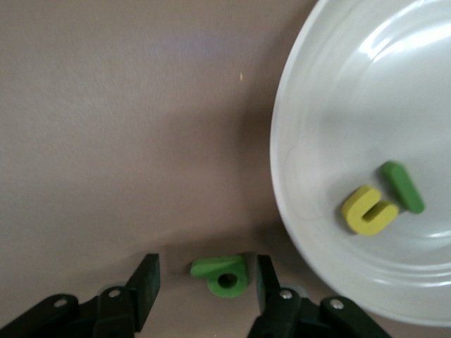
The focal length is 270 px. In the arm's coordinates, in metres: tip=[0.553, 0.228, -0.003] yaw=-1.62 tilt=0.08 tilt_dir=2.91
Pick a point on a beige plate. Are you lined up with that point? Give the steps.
Beige plate: pixel (296, 105)
Spot straight below the gripper: (209, 269)
Error right in the picture ≈ 0.044 m
Error up in the picture ≈ 0.095 m
Picture right, in the arm's axes = (cos(yaw), sin(yaw)) = (cos(-1.62), sin(-1.62)) = (-0.049, -0.999)
Picture up, in the arm's axes = (-sin(yaw), cos(yaw)) = (0.999, -0.049)
Move = error right × picture right + error up × picture up = 0.044 × (-0.049, -0.999) + 0.095 × (0.999, -0.049) = (0.093, -0.049) m
Goal = tip + move = (0.553, 0.228) + (0.093, -0.049) = (0.646, 0.179) m
Distance to move = √(0.093² + (-0.049)²) = 0.105 m
Lined up (within 0.02 m)? 0.105 ≥ 0.02, so no
